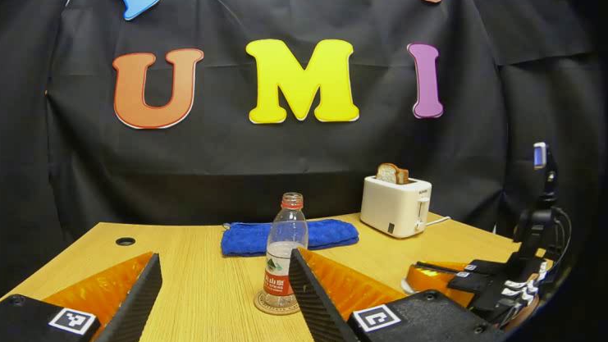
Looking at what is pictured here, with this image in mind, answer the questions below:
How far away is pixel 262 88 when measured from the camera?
69.9 centimetres

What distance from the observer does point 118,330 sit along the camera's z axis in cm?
6.1

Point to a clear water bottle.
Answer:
(285,248)

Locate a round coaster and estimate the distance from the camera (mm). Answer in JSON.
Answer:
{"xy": [273, 310], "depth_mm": 348}

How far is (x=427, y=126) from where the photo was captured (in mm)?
809

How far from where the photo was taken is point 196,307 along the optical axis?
0.335 m

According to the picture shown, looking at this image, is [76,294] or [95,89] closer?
[76,294]

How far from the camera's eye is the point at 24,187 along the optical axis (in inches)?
16.18

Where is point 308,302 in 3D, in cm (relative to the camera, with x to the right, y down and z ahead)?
(0.7, 7.3, 11.6)

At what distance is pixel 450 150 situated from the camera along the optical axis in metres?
0.815

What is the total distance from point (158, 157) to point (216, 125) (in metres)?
0.193

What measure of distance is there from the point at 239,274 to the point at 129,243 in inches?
11.43

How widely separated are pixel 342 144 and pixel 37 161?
0.914 metres

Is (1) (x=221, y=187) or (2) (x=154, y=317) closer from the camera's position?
(2) (x=154, y=317)

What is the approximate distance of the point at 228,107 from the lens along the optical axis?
0.682 meters

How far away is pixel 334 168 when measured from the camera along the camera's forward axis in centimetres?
76.8

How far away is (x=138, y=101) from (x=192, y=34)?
0.292m

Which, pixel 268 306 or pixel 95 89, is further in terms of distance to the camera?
pixel 95 89

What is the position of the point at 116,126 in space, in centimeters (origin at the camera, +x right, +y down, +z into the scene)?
(-51.9, -13.8, 59.0)
